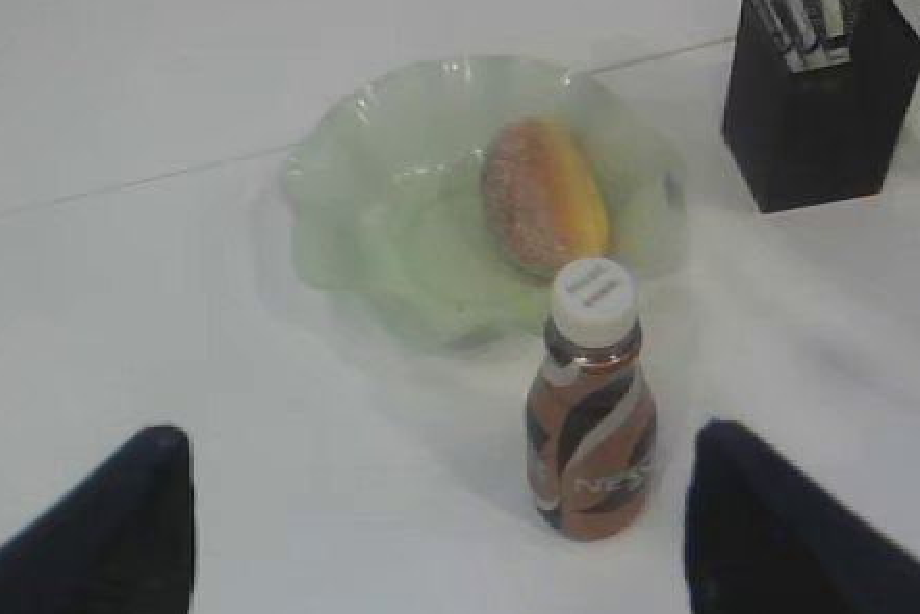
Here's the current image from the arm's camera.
How far is it, along the gripper's heading, from the fingertips to the coffee at (592, 431)? No need to be exact. Spell it out.
Answer:
ten inches
Left or right: which way must the jaws travel to line up with the coffee at (592, 431)?
Answer:
right
